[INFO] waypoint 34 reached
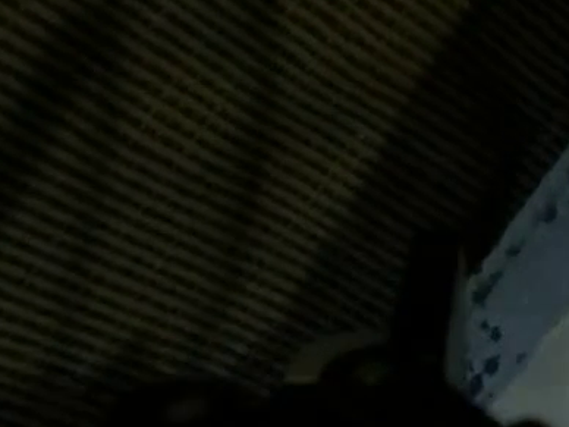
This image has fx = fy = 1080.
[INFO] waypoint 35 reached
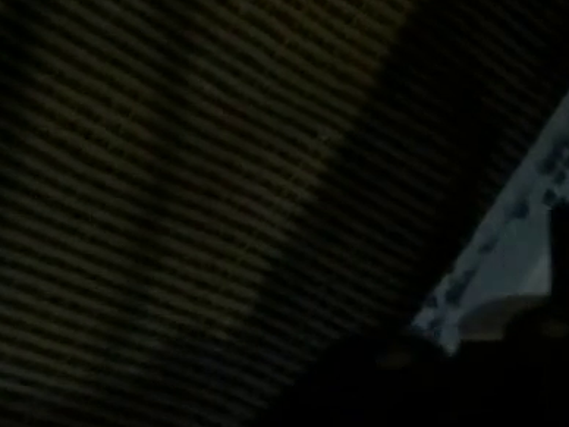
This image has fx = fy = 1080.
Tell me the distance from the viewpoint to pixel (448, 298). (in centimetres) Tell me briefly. 32.6 cm.
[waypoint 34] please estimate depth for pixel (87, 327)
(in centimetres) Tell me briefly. It's about 34.1 cm away.
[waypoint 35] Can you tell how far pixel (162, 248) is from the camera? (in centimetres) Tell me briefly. That's 32.1 cm.
